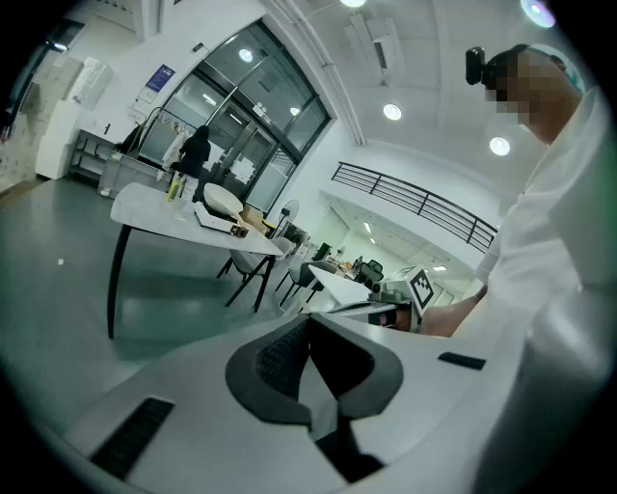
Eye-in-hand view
Point column 296, row 274 lies at roughly 176 cm from the camera.
From the viewpoint of this photo, point column 283, row 241 is 160 cm away.
The distance between the camera and point column 333, row 185 comes out to 474 cm.
Of the two, point column 395, row 177 and point column 241, row 312, the farther is point column 395, row 177.
